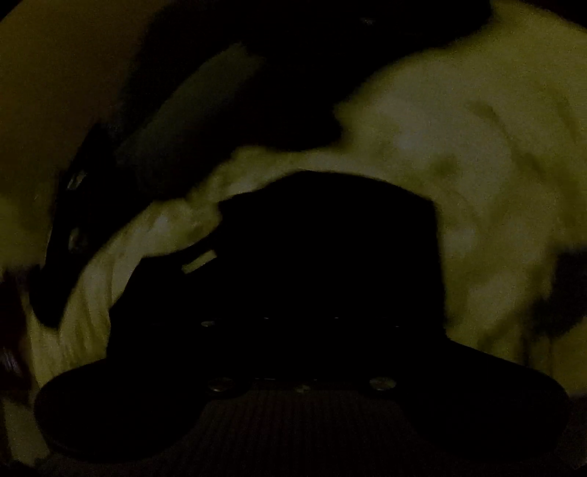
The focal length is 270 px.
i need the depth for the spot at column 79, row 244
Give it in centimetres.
35.4 centimeters.

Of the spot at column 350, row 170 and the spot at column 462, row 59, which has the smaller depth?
The spot at column 462, row 59.

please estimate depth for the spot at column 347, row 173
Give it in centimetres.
23.7 centimeters.

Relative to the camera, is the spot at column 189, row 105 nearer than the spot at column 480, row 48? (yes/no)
No.

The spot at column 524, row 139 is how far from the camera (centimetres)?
12.5 centimeters.

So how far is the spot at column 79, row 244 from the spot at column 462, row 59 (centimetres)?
56.0 centimeters.

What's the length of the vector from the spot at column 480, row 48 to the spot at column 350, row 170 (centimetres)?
16.5 centimeters.

